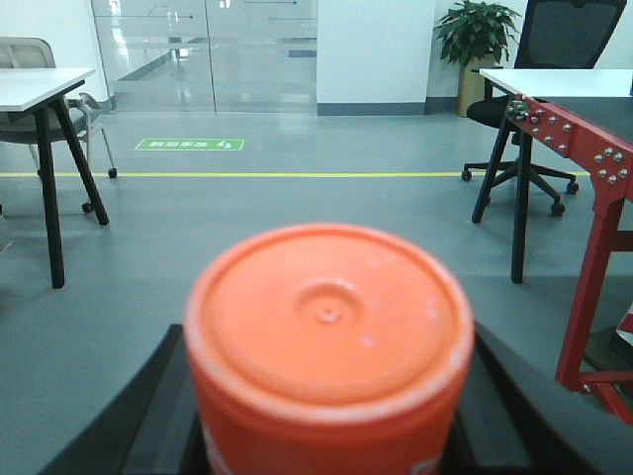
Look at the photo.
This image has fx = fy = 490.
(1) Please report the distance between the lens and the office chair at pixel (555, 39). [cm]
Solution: Maybe 272.1 centimeters.
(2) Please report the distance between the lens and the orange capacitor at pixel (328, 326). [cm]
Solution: Maybe 7.6 centimeters.
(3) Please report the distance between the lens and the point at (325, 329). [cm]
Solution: Maybe 7.6 centimeters.
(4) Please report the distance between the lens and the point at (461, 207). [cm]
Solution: Maybe 263.7 centimeters.
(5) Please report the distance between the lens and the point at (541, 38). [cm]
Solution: Maybe 276.8 centimeters.
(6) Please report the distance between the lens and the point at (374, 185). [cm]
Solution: Maybe 291.5 centimeters.
